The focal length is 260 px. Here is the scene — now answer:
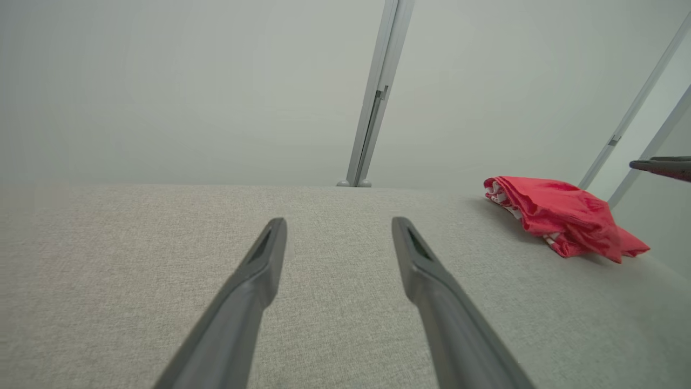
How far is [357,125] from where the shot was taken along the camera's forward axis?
695 mm

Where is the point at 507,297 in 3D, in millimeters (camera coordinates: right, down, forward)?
(165, 93, 268)

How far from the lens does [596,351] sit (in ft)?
0.763

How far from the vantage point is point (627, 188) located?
3.515 ft

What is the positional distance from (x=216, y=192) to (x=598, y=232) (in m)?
0.513

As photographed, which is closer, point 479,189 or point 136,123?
point 136,123

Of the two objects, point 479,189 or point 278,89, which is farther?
point 479,189

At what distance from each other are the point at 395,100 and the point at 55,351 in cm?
72.6

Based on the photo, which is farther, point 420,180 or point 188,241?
point 420,180

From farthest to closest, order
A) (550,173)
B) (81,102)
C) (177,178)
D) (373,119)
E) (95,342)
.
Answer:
1. (550,173)
2. (373,119)
3. (177,178)
4. (81,102)
5. (95,342)

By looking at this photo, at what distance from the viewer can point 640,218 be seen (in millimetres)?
1059

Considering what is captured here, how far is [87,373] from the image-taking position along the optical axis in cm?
14.7

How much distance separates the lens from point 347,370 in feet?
0.587

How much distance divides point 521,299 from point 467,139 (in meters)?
0.668

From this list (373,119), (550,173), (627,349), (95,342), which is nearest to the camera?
(95,342)

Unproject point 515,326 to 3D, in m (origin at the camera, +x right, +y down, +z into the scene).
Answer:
(0.155, 0.110, 0.238)

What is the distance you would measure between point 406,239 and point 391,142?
2.316 ft

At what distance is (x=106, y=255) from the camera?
0.224 metres

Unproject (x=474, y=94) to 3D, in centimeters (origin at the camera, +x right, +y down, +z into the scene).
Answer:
(36.9, -31.9, 75.0)

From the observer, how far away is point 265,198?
0.362 metres

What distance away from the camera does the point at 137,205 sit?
0.985 feet

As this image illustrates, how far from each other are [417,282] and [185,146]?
2.162ft

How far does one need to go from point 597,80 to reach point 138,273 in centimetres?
128.3
